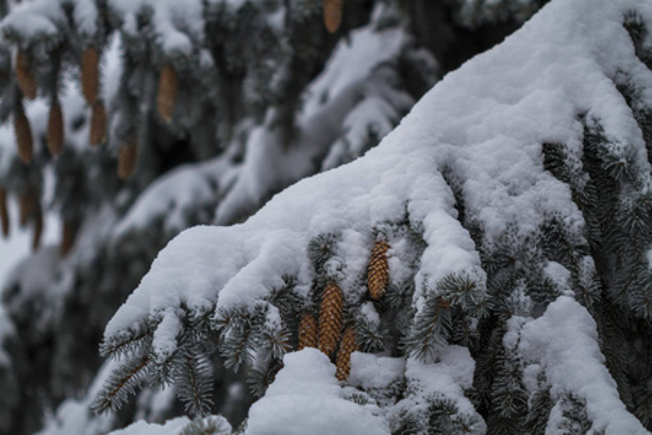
### how long is the hanging pine cone at <331, 318> actually, not in the image
1: 11.3 centimeters
2: 5.7 centimeters
3: 15.9 centimeters
4: 8.0 centimeters
4

### Looking at the hanging pine cone at <331, 318>, how wide is it?
1: 6.7 centimeters
2: 2.5 centimeters
3: 4.1 centimeters
2

### how wide would u say the fir branch at <194, 380> is
1: 10.9 centimeters
2: 6.7 centimeters
3: 4.1 centimeters
4: 17.8 centimeters
3

### Distance of the hanging pine cone at <331, 318> from the lens?
1: 101.8 centimeters
2: 47.1 centimeters
1

